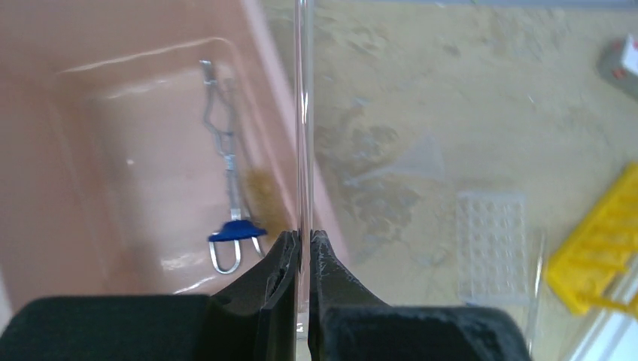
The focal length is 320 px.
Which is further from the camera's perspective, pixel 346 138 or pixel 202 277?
pixel 346 138

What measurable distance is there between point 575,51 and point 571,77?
0.044 m

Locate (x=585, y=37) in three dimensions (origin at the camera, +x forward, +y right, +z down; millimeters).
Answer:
(492, 403, -224)

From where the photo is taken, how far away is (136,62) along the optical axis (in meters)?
0.312

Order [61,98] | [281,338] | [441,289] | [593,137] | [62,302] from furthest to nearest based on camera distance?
1. [593,137]
2. [441,289]
3. [61,98]
4. [281,338]
5. [62,302]

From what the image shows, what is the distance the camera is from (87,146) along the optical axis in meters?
0.325

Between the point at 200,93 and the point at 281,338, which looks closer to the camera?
the point at 281,338

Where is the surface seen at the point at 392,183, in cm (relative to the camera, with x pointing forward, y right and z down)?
(40.0, 8.5, 0.0)

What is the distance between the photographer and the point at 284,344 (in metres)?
0.074

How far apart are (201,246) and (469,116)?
374mm

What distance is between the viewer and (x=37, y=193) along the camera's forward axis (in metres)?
0.238

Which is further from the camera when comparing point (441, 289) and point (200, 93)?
point (441, 289)

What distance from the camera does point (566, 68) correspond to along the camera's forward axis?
477 millimetres

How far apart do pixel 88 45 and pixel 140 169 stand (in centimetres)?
12.5

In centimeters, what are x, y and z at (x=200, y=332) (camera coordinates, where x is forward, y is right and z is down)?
(3.2, -1.2, 1.5)

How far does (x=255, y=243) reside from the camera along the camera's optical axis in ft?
1.170

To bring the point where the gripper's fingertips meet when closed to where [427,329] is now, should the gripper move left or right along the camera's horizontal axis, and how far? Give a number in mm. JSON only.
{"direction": "right", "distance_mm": 18}

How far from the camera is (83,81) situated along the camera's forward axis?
12.12 inches

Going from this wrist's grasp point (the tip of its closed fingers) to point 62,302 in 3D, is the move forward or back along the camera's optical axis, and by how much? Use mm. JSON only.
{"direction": "back", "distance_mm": 116}

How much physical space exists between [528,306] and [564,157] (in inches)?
8.48

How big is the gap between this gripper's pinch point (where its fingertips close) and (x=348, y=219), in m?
0.239

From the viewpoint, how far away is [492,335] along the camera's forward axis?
0.101 feet

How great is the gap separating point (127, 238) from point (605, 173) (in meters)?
0.633

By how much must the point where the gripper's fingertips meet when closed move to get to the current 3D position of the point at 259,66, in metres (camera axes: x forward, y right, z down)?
(0.112, -0.044, -0.120)

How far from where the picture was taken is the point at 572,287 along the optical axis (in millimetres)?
416

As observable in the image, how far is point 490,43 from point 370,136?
0.772 ft

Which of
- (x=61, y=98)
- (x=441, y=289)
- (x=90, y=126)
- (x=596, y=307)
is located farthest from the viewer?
(x=596, y=307)
